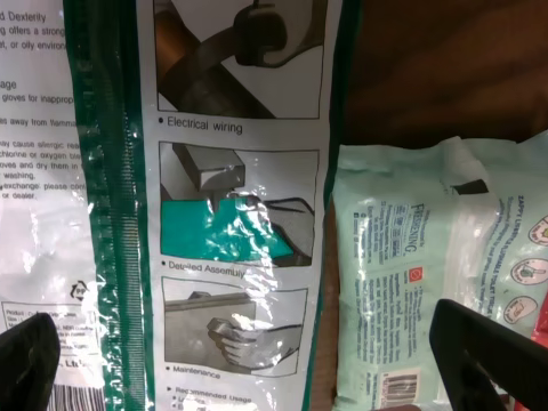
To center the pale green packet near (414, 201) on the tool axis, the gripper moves 59 mm right and 21 mm up.
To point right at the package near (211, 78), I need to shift 7 mm left and 60 mm up.
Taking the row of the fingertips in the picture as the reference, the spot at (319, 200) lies above it.
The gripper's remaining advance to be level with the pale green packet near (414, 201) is 40 mm.
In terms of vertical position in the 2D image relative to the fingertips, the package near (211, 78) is further up.
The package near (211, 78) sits 104 mm from the camera.
